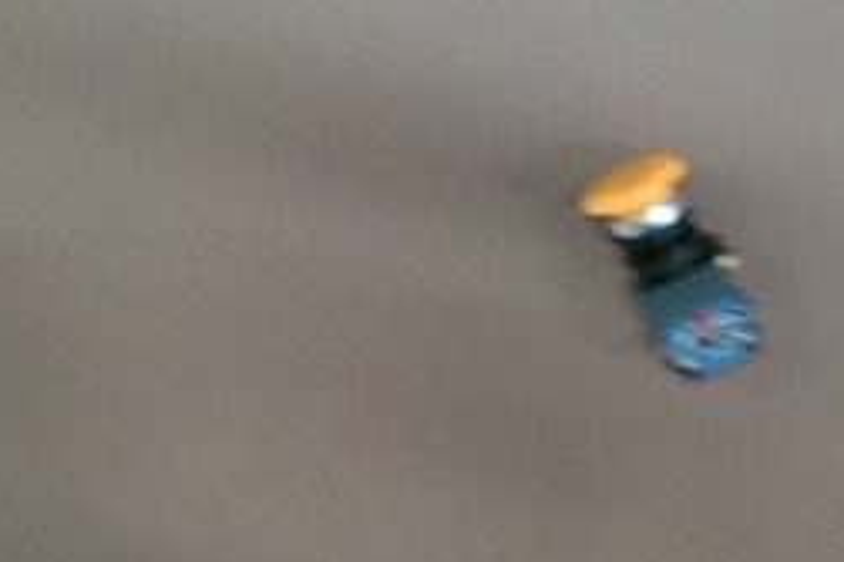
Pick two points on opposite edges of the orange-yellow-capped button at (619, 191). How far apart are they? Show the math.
Physical size ≈ 4.1 cm
Opposite edges: (580, 205), (689, 168)
Size in the image = √((689 − 580)² + (205 − 168)²) = 115 px
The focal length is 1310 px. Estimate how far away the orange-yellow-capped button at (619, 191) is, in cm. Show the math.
Distance = focal length × physical size / size in the image = 1310 × 4.1 / 115 = 46.7 cm
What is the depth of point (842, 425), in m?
0.52
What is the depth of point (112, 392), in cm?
52.5
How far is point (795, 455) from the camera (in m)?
0.52
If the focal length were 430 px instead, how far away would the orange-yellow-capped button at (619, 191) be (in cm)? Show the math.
Distance = focal length × physical size / size in the image = 430 × 4.1 / 115 = 15.3 cm
